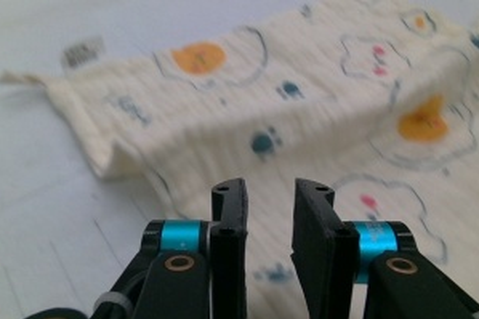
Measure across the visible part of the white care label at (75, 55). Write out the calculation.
True size ≈ 3.2 cm
Edge pixels: (61, 62), (103, 44)
Size in the image = √((103 − 61)² + (62 − 44)²) = 46 px
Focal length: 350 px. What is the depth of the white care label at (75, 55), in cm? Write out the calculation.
Distance from the camera = focal length × true size / size in the image = 350 × 3.2 / 46 = 24.3 cm
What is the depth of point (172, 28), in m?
0.26
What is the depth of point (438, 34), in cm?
27.4
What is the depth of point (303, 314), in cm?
13.6
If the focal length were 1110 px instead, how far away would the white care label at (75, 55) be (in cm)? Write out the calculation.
Distance from the camera = focal length × true size / size in the image = 1110 × 3.2 / 46 = 77.2 cm
